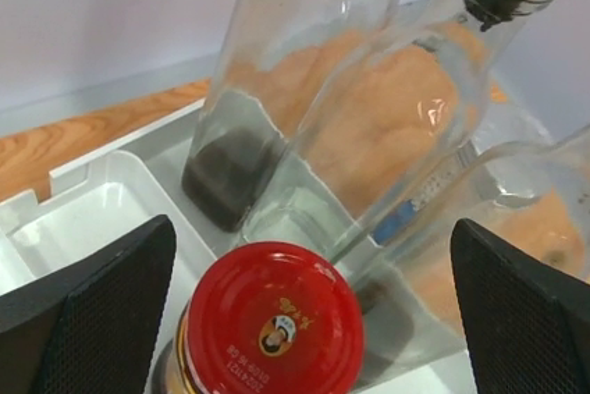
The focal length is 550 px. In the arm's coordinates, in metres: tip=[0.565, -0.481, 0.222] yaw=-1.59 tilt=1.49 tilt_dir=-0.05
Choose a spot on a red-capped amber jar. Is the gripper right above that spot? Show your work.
Red-capped amber jar: at (260, 358)
Where the gripper would land: (260, 308)
Gap right in the picture ≈ 0.002 m
Gap up in the picture ≈ -0.017 m
Picture right, in the arm's axes = (cos(yaw), sin(yaw)) = (cos(-1.59), sin(-1.59)) = (-0.019, -1.000)
Picture up, in the arm's axes = (-sin(yaw), cos(yaw)) = (1.000, -0.019)
Move = gap right × picture right + gap up × picture up = 0.002 × (-0.019, -1.000) + (-0.017) × (1.000, -0.019) = (-0.017, -0.002) m
New position = tip + move = (0.565, -0.481) + (-0.017, -0.002) = (0.548, -0.483) m
Distance to move = √((-0.017)² + (-0.002)²) = 0.017 m
Lined up (within 0.02 m)? 0.017 < 0.02, so yes
